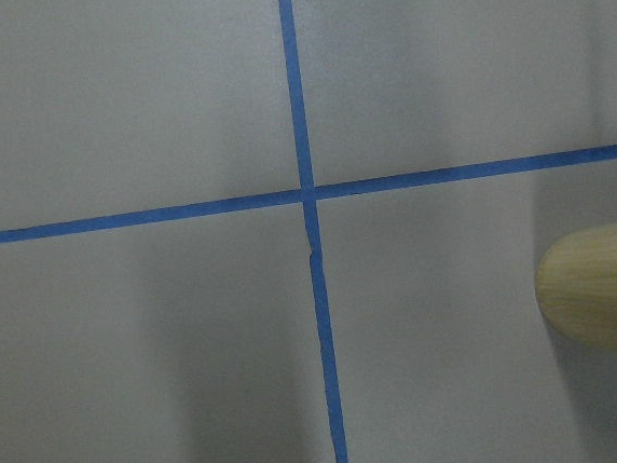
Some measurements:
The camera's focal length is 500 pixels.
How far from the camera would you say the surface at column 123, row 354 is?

The surface at column 123, row 354 sits about 38.0 centimeters away.

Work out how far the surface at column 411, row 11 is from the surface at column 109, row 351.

Straight line: 34.5 centimeters.

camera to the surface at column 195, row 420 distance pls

Maybe 37.3 centimeters.

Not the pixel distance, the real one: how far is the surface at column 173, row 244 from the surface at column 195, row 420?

I get 13.3 centimeters.

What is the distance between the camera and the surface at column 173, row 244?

I'd estimate 38.1 centimeters.

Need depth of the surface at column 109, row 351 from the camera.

Its depth is about 38.1 centimeters.

